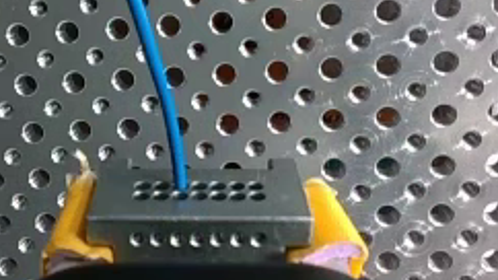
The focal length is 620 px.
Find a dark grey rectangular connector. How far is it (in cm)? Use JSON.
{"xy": [237, 219], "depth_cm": 11.1}
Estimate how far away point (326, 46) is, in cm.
23.1
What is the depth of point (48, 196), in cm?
26.0
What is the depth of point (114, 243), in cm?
11.5
